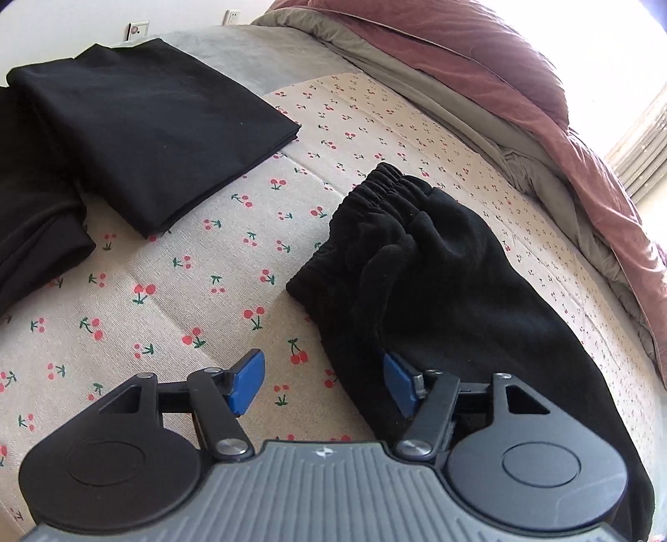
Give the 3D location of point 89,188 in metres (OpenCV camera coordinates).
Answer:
(-0.173, -0.072, 0.172)

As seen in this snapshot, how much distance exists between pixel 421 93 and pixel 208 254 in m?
0.559

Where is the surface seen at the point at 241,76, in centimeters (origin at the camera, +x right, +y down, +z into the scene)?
(-10.9, -27.7, 33.4)

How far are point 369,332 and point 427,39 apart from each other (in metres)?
0.653

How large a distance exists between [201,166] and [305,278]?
0.376ft

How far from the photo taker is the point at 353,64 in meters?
0.556

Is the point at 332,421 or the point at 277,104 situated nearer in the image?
the point at 332,421

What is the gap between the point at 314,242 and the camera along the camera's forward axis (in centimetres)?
24.3

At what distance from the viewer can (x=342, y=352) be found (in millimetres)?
185

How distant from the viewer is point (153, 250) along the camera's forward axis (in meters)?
0.185

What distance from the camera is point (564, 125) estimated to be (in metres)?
0.465

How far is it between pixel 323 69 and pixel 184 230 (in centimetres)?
41.5

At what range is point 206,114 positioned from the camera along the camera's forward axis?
24.6 centimetres

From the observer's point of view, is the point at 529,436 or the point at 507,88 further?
the point at 507,88

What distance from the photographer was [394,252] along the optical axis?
15.9 cm

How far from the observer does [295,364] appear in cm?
18.9

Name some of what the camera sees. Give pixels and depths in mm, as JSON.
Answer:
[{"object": "mauve duvet", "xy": [500, 74], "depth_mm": 458}, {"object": "folded black garment", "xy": [141, 125], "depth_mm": 184}, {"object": "cherry-print cloth", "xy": [187, 283], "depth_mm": 186}]

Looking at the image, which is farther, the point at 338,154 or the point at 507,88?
the point at 507,88
